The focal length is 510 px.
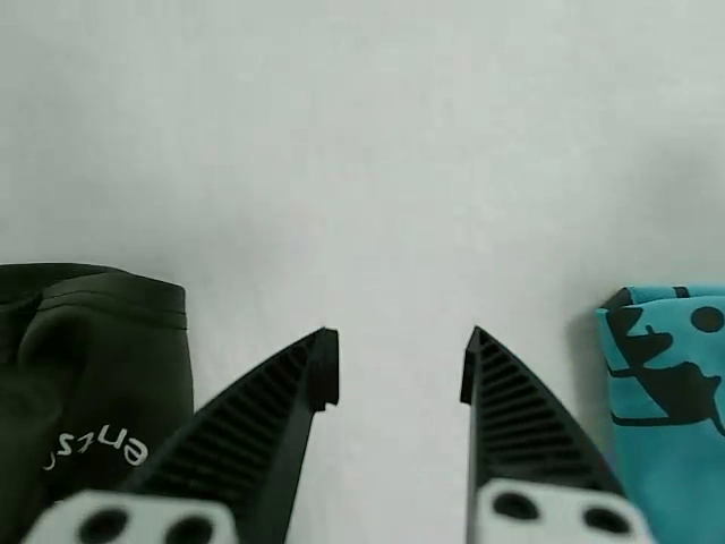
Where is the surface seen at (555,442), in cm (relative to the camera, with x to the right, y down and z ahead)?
(3.4, 2.9, 8.9)

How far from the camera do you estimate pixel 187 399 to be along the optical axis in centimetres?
23.3

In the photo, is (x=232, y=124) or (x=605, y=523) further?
(x=232, y=124)

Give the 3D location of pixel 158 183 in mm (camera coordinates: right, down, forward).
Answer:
(-94, -41, 237)

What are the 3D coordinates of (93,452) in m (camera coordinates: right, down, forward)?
(-0.120, 0.080, 0.230)

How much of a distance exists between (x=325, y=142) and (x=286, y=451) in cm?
15.9

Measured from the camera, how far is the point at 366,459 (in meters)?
0.235

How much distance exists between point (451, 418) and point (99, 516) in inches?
6.98

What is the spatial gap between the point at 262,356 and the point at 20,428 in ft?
0.341

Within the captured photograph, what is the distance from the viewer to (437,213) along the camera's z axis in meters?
0.223

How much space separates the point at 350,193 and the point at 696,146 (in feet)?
0.470

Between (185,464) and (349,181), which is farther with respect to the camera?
(349,181)

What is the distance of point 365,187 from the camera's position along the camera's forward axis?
22.6 cm

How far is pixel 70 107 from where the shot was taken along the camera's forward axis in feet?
0.785

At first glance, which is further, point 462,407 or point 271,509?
point 462,407

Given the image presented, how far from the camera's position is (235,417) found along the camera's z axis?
0.315 ft

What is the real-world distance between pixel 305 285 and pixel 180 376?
0.223 ft

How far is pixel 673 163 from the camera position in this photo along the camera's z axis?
0.211 meters

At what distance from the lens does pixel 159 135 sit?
0.235 meters

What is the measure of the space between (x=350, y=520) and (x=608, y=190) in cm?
18.5

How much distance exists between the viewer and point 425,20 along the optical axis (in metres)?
0.219
